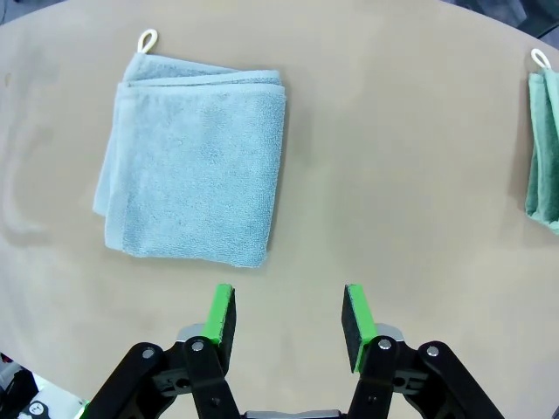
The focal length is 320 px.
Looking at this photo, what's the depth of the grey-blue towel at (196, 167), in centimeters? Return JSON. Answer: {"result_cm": 29.7}
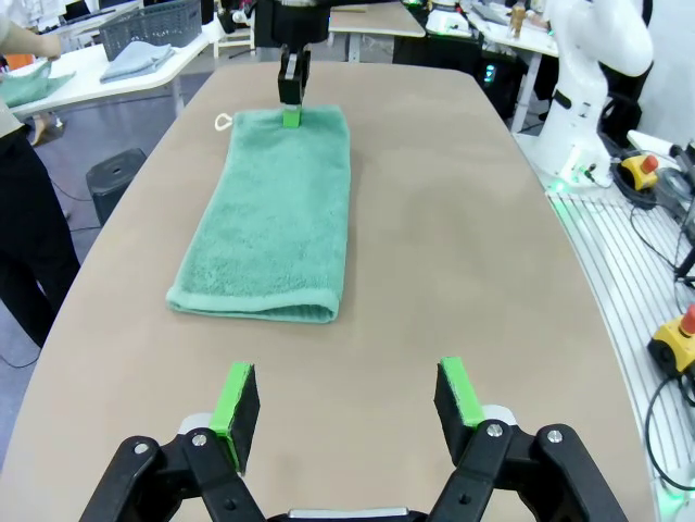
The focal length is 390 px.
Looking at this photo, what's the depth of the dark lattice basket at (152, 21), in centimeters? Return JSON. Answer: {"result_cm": 89.1}
